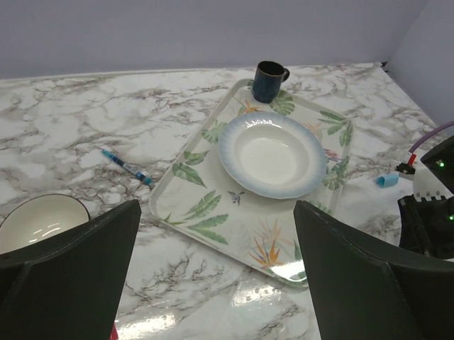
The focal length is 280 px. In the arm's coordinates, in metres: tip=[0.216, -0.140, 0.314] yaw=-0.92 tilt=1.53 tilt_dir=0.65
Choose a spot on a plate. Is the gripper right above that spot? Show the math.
Plate: at (270, 154)
Where the gripper would land: (192, 317)
Error right in the picture: about 0.130 m
Error up in the picture: about 0.296 m
Picture right, in the arm's axes = (cos(yaw), sin(yaw)) = (cos(-0.92), sin(-0.92)) = (0.606, -0.796)
Picture up, in the arm's axes = (-sin(yaw), cos(yaw)) = (0.796, 0.606)
Move = error right * picture right + error up * picture up = 0.130 * (0.606, -0.796) + 0.296 * (0.796, 0.606) = (0.314, 0.076) m
New position = tip + move = (0.216, -0.140) + (0.314, 0.076) = (0.530, -0.064) m
Distance to move = sqrt(0.314^2 + 0.076^2) = 0.323 m
Lined up (within 0.02 m)? 0.323 >= 0.02, so no
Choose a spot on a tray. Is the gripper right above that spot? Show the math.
Tray: at (196, 200)
Where the gripper would land: (192, 317)
Error right in the picture: about -0.009 m
Error up in the picture: about 0.186 m
Picture right, in the arm's axes = (cos(yaw), sin(yaw)) = (cos(-0.92), sin(-0.92)) = (0.606, -0.796)
Picture up, in the arm's axes = (-sin(yaw), cos(yaw)) = (0.796, 0.606)
Move = error right * picture right + error up * picture up = -0.009 * (0.606, -0.796) + 0.186 * (0.796, 0.606) = (0.143, 0.120) m
New position = tip + move = (0.216, -0.140) + (0.143, 0.120) = (0.359, -0.020) m
Distance to move = sqrt(0.143^2 + 0.120^2) = 0.187 m
Lined up (within 0.02 m)? 0.187 >= 0.02, so no
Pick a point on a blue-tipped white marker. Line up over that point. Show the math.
Blue-tipped white marker: at (111, 156)
Where the gripper would land: (192, 317)
Error right in the picture: about -0.176 m
Error up in the picture: about 0.266 m
Picture right, in the arm's axes = (cos(yaw), sin(yaw)) = (cos(-0.92), sin(-0.92)) = (0.606, -0.796)
Picture up, in the arm's axes = (-sin(yaw), cos(yaw)) = (0.796, 0.606)
Move = error right * picture right + error up * picture up = -0.176 * (0.606, -0.796) + 0.266 * (0.796, 0.606) = (0.105, 0.301) m
New position = tip + move = (0.216, -0.140) + (0.105, 0.301) = (0.321, 0.161) m
Distance to move = sqrt(0.105^2 + 0.301^2) = 0.319 m
Lined up already (within 0.02 m)? 0.319 >= 0.02, so no
